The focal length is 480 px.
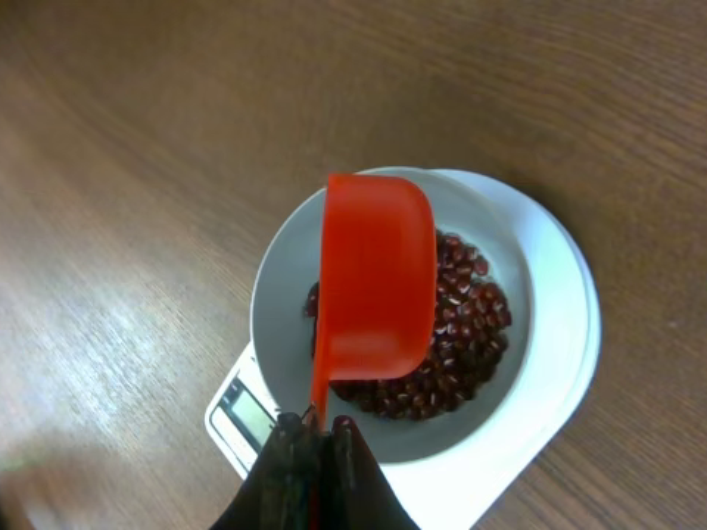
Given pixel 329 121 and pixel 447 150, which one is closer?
pixel 447 150

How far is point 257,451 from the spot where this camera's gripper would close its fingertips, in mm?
206

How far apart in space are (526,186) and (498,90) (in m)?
0.061

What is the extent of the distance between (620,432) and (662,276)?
0.075 meters

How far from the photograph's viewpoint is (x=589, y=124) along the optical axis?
25.7 centimetres

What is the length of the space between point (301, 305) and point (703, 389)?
0.599 feet

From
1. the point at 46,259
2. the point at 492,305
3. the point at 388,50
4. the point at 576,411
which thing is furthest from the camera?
the point at 46,259

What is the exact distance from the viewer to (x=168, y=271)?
35.8 centimetres

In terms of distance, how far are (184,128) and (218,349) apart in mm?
183

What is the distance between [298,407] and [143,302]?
0.697 ft

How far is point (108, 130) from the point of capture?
42.0 cm

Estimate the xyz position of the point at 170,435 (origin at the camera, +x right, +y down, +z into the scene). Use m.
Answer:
(-0.129, 0.120, 0.328)

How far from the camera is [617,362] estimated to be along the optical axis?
0.759ft

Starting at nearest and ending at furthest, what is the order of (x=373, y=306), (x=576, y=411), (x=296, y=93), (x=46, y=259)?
1. (x=373, y=306)
2. (x=576, y=411)
3. (x=296, y=93)
4. (x=46, y=259)

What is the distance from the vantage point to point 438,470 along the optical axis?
0.755ft

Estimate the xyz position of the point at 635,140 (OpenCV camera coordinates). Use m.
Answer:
(0.141, -0.062, 0.247)

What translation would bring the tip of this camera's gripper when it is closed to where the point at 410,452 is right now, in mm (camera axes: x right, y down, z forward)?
(27, 36, 88)

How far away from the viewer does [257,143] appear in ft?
1.136

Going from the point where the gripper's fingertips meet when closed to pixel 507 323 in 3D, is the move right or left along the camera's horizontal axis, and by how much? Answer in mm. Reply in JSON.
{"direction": "right", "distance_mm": 70}

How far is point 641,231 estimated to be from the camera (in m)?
0.238

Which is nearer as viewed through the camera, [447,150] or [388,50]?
[447,150]

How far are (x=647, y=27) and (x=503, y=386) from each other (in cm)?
20.8

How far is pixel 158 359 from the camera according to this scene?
0.345 m

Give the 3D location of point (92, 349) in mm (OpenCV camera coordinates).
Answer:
(-213, 69, 376)

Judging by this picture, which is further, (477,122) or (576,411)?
(477,122)

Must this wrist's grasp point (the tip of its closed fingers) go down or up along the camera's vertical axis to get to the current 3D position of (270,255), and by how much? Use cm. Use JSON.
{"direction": "up", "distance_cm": 3.9}

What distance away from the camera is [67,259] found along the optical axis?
410 mm
